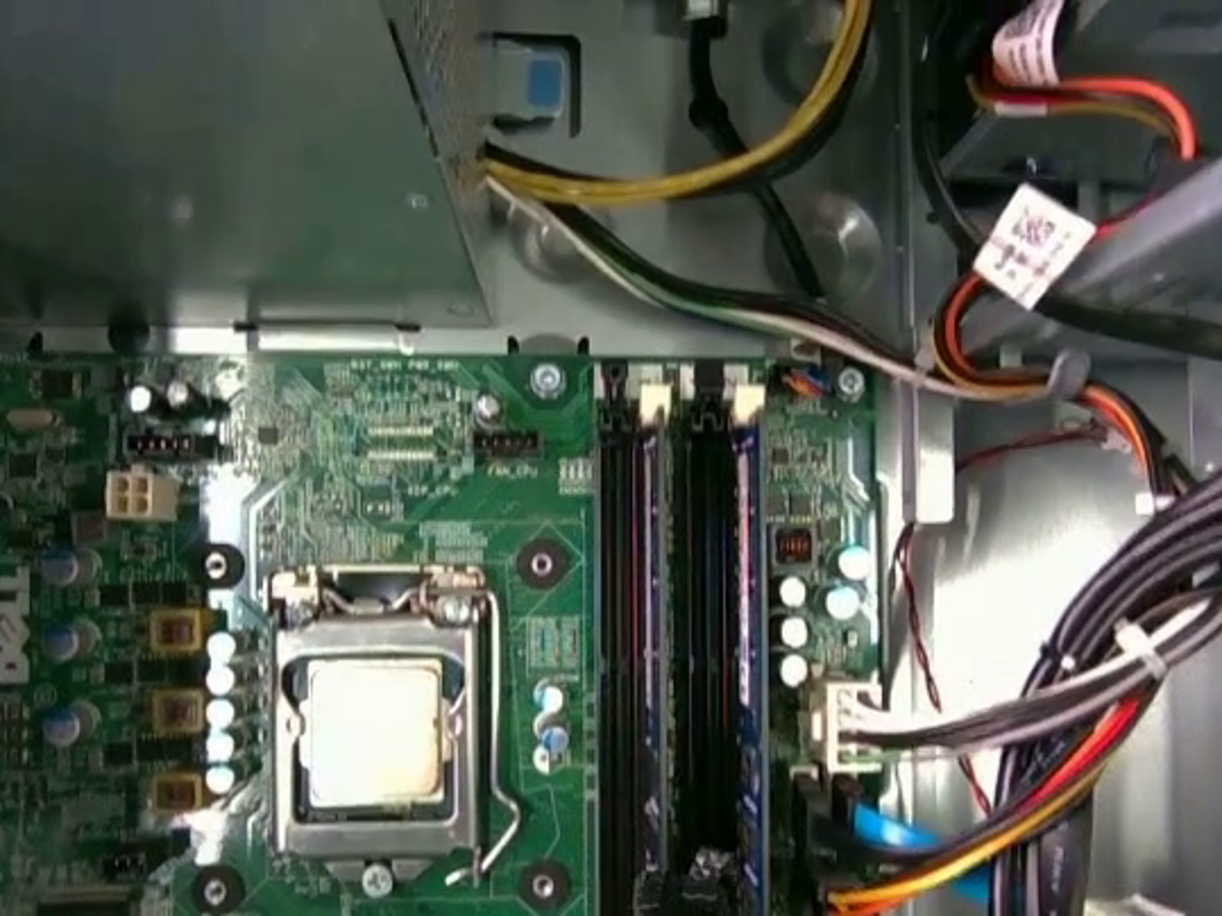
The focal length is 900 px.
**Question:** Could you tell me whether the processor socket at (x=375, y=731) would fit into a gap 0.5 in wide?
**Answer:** no

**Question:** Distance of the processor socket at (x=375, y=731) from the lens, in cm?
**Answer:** 20.3 cm

